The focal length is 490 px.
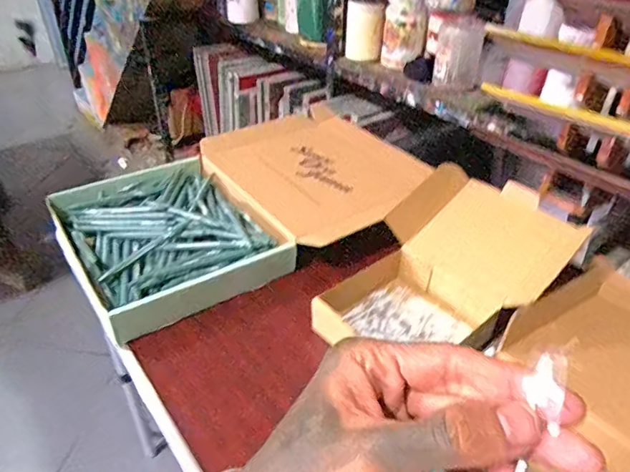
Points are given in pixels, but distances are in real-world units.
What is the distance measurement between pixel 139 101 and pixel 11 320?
98.0 cm

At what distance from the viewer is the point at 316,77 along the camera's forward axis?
128.5 cm

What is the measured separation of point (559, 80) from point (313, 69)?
604 mm

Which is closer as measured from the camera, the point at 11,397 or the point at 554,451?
the point at 554,451

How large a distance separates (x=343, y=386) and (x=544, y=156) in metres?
0.801

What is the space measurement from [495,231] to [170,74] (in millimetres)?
1437

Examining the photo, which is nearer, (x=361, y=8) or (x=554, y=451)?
(x=554, y=451)

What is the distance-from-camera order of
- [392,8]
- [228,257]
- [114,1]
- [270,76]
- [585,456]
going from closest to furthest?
[585,456], [228,257], [392,8], [270,76], [114,1]

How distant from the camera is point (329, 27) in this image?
1201 millimetres

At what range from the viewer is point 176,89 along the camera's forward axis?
181.8 centimetres

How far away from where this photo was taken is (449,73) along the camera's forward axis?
1.023 m

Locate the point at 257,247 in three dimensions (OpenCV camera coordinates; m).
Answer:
(-0.078, 0.015, 0.657)

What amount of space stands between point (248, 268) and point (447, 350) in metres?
0.452

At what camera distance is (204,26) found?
4.858ft

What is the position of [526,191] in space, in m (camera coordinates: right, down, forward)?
(0.280, -0.059, 0.643)

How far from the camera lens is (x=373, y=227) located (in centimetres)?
66.8

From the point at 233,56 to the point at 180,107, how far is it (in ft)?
1.533

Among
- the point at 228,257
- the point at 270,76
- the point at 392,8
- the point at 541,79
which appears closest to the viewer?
the point at 228,257

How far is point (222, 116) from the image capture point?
5.196 feet

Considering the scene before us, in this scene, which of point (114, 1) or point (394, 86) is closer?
point (394, 86)

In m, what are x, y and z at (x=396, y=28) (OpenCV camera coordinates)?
(0.183, -0.469, 1.096)

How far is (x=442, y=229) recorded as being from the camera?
2.162ft

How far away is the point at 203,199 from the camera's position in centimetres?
77.0
